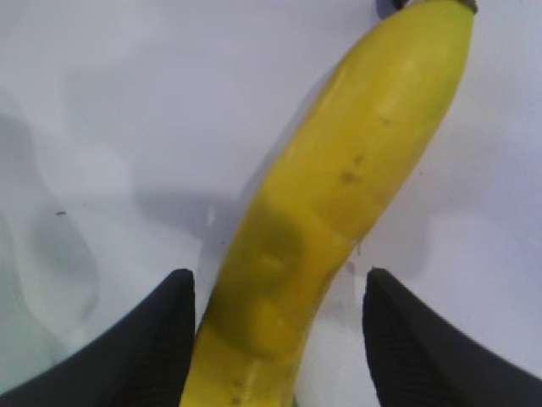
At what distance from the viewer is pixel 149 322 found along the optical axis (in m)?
0.087

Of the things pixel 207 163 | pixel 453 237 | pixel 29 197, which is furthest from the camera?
pixel 29 197

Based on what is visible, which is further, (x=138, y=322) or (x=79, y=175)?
(x=79, y=175)

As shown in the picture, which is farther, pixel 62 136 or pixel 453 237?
pixel 62 136

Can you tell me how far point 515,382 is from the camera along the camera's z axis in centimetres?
6.7

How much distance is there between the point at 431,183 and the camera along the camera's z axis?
131 mm

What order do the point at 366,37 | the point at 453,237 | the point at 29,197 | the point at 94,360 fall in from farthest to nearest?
1. the point at 29,197
2. the point at 453,237
3. the point at 366,37
4. the point at 94,360

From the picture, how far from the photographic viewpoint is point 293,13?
0.452 ft

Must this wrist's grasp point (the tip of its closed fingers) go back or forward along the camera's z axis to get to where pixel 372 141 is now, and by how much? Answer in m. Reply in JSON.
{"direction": "back", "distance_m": 0.018}

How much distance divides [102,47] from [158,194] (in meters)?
0.059

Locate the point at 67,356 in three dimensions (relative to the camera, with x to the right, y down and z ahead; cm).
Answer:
(-8.7, 7.1, 17.9)

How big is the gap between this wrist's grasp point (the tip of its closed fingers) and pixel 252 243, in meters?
0.022

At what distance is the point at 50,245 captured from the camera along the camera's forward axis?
0.176 m

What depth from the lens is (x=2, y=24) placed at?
0.557 ft

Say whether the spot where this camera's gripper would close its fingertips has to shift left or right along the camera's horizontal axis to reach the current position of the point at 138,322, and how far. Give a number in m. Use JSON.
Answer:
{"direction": "left", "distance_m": 0.030}

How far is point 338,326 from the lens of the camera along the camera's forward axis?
0.475 feet

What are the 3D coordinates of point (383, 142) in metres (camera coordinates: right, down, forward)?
(0.027, -0.012, 0.102)

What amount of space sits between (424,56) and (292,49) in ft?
0.163

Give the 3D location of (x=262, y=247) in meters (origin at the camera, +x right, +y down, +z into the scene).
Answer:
(-0.002, 0.015, 0.109)

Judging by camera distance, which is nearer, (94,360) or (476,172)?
(94,360)

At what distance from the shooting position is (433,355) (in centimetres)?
7.6

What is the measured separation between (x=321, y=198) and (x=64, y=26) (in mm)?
127

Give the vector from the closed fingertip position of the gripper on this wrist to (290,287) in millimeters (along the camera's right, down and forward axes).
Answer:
(3, -7, -12)

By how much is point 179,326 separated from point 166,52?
98 millimetres

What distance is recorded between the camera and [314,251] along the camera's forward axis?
10.6cm

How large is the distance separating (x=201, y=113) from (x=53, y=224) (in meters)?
0.081
